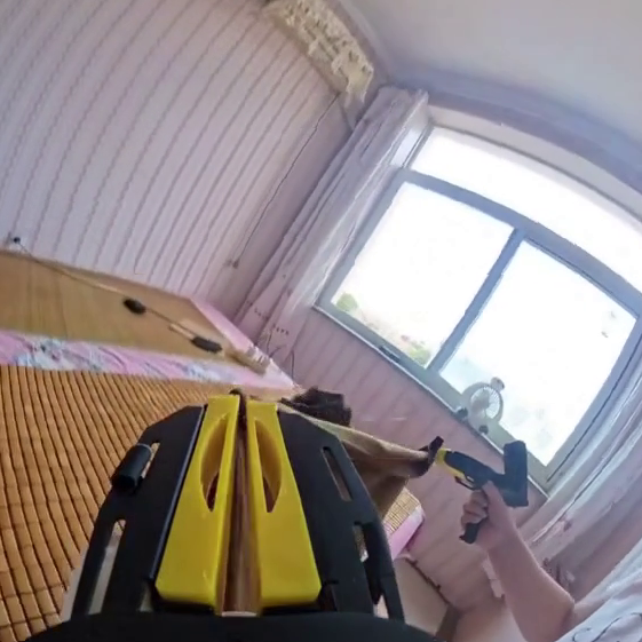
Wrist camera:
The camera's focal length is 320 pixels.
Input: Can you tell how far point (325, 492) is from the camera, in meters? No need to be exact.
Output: 0.08 meters.
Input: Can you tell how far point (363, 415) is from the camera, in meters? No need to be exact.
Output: 1.99 meters.
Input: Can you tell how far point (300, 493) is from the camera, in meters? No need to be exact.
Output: 0.07 meters.
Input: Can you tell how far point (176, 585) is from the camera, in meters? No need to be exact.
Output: 0.04 meters.
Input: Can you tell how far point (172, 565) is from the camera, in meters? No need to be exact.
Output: 0.05 meters.
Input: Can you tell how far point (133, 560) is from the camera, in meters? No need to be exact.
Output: 0.05 meters.
